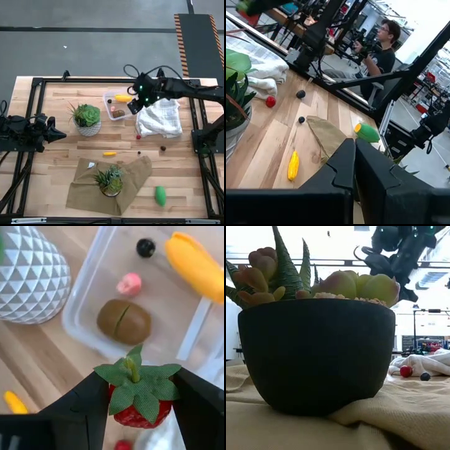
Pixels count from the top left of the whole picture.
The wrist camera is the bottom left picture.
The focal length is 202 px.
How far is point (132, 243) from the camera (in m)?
0.28
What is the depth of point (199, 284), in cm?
21.9
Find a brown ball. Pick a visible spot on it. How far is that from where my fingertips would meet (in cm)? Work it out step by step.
Where the fingertips would meet: at (142, 373), depth ≈ 10.9 cm
Brown ball: at (124, 321), depth ≈ 22.6 cm
Ahead = object depth - fingertip depth = 22.6 - 10.9 = 11.7 cm
Right of the fingertips ≈ -0.9 cm
Down from the fingertips ≈ -3.8 cm
Straight-line distance = √(ahead² + right² + down²) = √(11.7² + (-0.9)² + (-3.8)²) = 12.3 cm
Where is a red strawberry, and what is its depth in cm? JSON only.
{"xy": [138, 400], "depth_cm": 8.5}
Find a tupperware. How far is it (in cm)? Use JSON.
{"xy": [106, 276], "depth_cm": 28.7}
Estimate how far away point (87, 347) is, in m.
0.29
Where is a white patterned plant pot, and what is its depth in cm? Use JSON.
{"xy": [19, 282], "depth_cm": 21.4}
